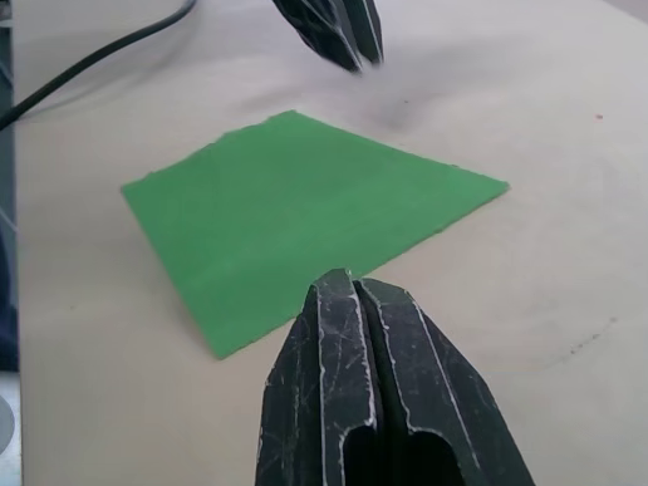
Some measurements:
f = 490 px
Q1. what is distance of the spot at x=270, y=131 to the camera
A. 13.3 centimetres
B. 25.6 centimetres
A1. B

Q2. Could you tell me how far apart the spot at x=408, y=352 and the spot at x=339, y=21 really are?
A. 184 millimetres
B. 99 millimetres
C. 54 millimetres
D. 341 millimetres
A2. A

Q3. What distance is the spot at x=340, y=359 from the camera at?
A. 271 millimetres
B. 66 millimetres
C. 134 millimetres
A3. B

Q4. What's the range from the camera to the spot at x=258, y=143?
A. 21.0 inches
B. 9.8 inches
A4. B

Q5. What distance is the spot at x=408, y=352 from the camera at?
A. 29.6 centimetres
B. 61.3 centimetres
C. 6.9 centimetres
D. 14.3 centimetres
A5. C

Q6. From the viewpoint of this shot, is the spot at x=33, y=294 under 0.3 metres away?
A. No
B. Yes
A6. B

